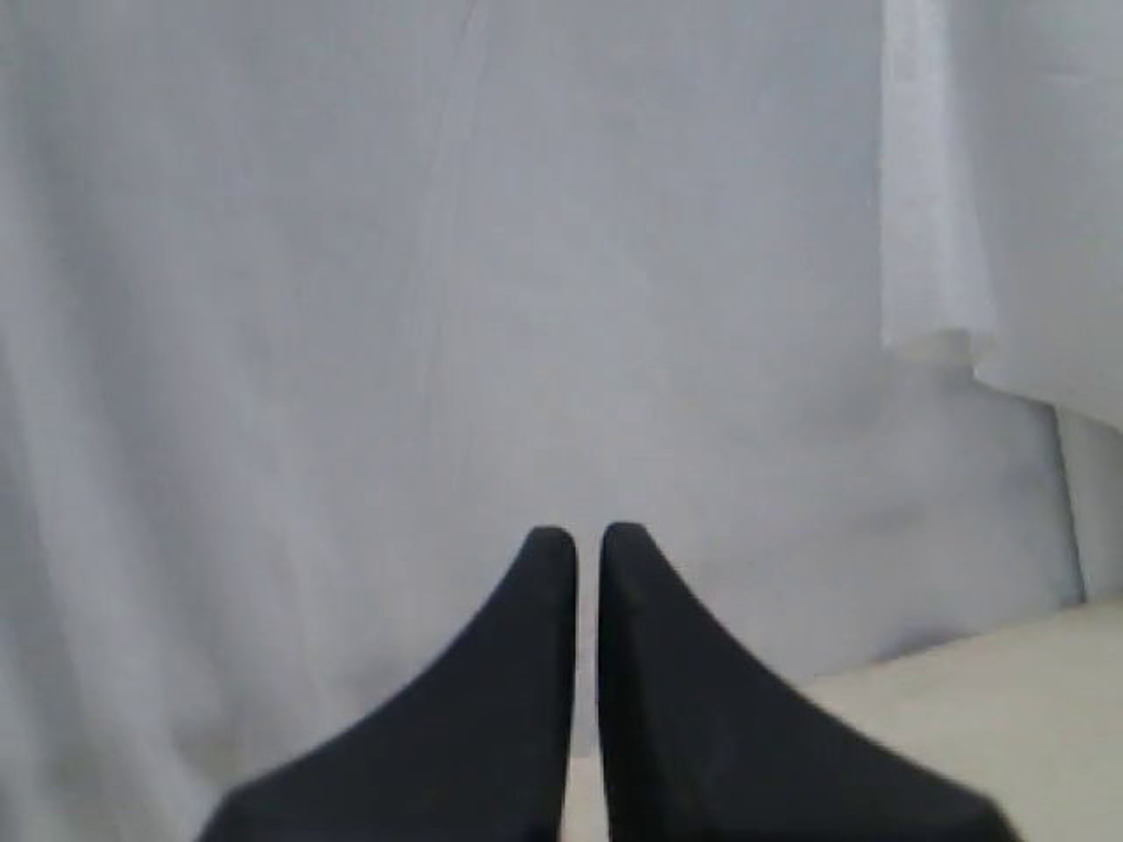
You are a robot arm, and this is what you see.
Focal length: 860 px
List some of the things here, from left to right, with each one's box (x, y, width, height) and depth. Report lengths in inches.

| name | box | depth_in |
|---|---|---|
| white curtain | [0, 0, 1084, 842] | 28.4 |
| white curtain | [881, 0, 242, 595] | 24.3 |

